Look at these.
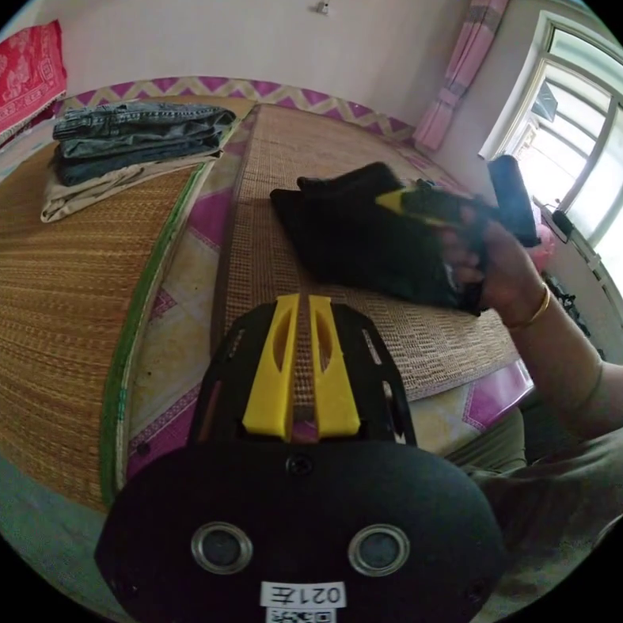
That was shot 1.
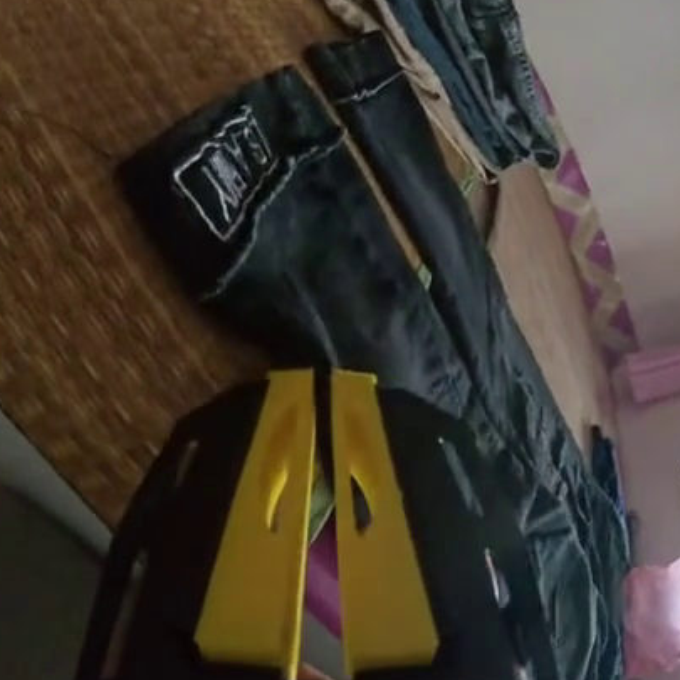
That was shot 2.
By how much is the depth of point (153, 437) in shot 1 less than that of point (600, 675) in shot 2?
42.9 cm
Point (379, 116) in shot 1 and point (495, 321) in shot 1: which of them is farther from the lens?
point (379, 116) in shot 1
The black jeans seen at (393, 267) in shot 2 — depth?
about 27.8 cm
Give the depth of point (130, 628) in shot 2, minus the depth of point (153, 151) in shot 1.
-24.8 cm
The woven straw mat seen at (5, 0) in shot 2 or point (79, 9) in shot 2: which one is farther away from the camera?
point (79, 9) in shot 2
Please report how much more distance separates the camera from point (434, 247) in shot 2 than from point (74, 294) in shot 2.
about 25.2 cm
